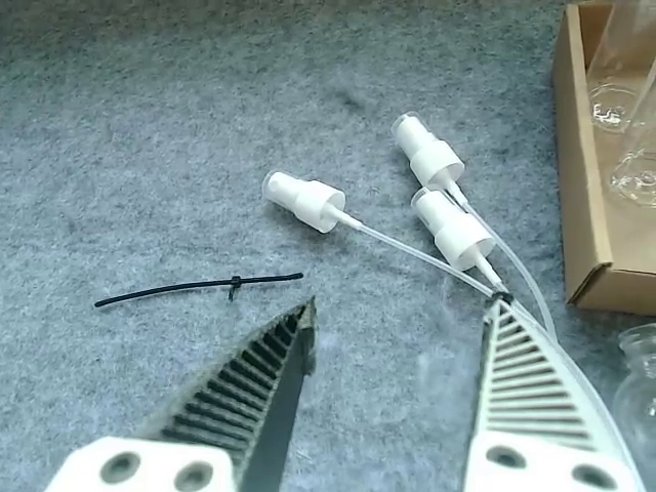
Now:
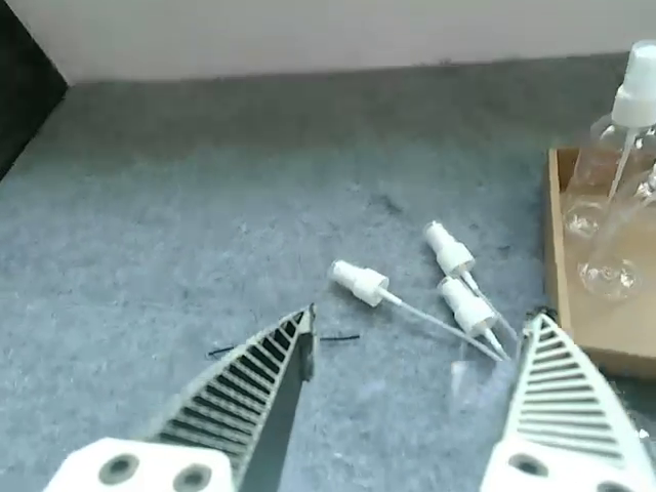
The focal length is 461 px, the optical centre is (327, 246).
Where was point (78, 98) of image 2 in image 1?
out of view
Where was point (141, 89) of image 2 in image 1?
out of view
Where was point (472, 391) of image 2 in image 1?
[458, 344]
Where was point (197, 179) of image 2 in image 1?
[97, 80]
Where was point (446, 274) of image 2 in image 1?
[423, 184]
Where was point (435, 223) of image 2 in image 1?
[407, 117]
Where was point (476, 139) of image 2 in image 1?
[465, 14]
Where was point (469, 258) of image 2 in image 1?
[455, 161]
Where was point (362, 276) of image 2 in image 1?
[308, 192]
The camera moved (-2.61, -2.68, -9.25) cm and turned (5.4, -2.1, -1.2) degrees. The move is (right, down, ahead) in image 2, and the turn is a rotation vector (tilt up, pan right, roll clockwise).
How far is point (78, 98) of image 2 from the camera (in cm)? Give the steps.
Same point in image 1: out of view, so can't triangulate
Depth ~ 55.7 cm
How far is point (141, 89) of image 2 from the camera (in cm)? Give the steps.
Same point in image 1: out of view, so can't triangulate
Depth ~ 54.3 cm
